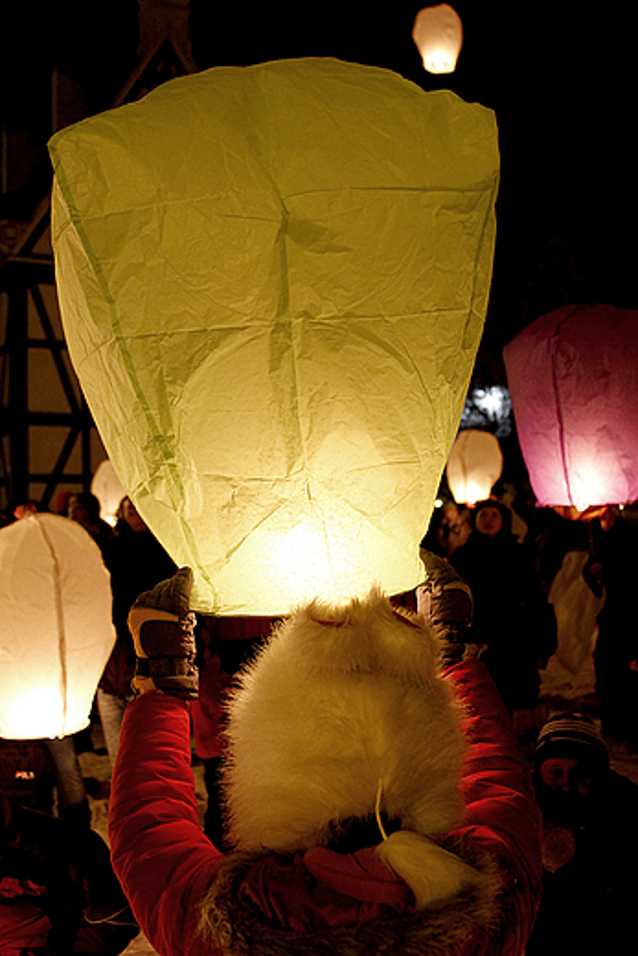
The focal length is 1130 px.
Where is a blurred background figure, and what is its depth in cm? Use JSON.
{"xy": [506, 609], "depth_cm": 480.5}
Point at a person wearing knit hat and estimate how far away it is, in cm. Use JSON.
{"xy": [330, 789], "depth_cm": 152.0}
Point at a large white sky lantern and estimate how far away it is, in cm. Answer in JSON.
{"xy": [276, 313], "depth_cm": 191.5}
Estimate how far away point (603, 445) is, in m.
4.386
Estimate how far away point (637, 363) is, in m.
4.386
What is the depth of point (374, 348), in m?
1.943
